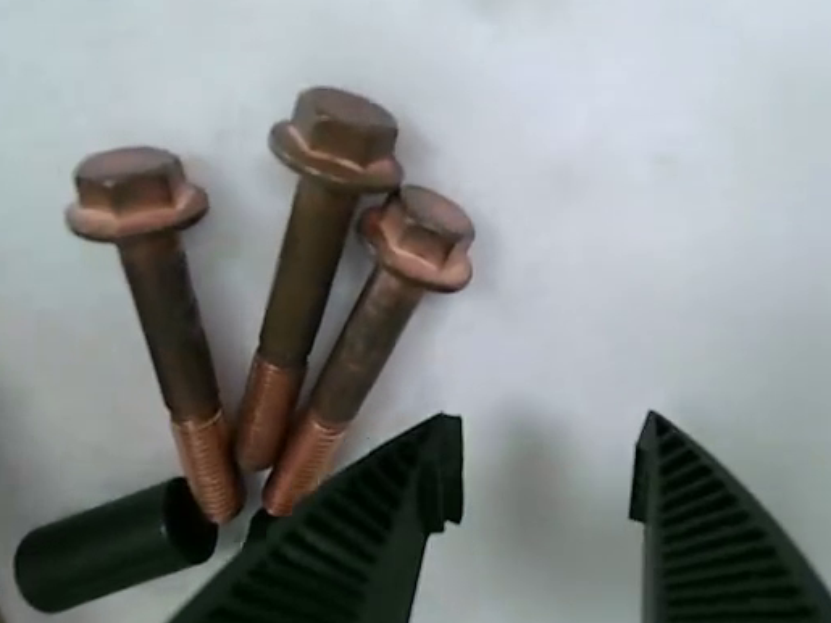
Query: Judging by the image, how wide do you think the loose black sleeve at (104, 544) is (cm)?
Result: Roughly 1.7 cm
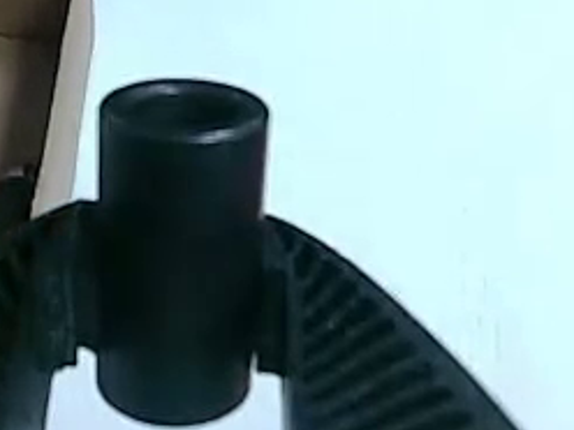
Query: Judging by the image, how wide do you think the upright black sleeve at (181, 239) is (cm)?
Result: Roughly 2.4 cm
